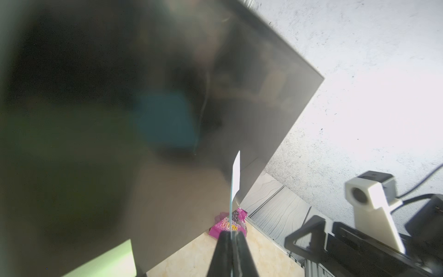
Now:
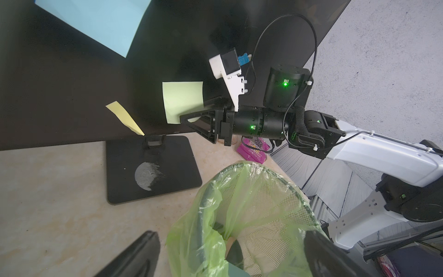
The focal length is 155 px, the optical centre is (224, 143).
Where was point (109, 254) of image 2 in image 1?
out of view
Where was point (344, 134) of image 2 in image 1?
moved
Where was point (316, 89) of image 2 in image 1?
[285, 146]
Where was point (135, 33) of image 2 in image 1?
out of view
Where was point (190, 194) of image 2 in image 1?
out of view
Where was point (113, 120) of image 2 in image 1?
out of view
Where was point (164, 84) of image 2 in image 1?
out of view
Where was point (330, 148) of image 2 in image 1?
moved
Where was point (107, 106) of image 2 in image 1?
out of view
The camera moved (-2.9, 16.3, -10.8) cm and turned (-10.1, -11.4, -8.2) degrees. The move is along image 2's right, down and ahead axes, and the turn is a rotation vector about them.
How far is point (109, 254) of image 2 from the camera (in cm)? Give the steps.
In image 1: out of view, so can't triangulate
Depth by eye ≈ 32.6 cm
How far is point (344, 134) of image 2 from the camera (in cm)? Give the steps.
In image 1: it moved, so can't triangulate
Depth by eye ≈ 24.9 cm
